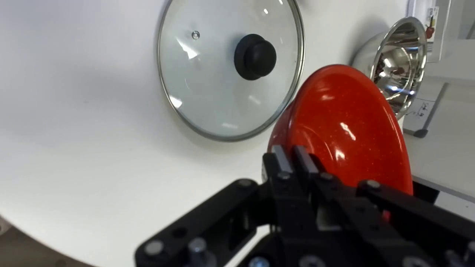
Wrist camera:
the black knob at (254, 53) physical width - 2.2 inches.
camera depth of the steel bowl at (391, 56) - 22.1 inches.
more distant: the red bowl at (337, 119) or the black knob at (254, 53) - The black knob.
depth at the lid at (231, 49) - 14.8 inches.
